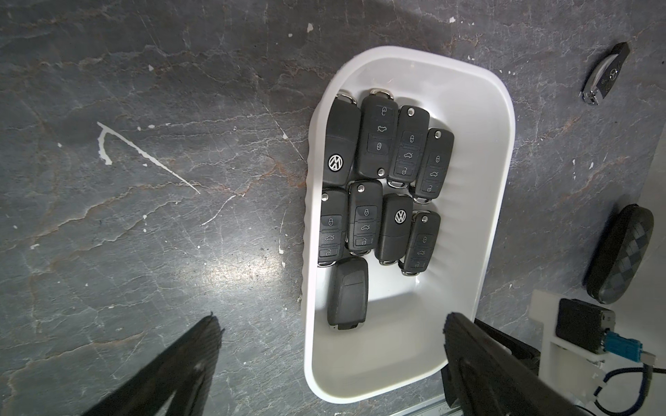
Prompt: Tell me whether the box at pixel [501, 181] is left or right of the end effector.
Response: Right

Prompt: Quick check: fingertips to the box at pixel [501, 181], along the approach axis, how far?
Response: About 113 millimeters

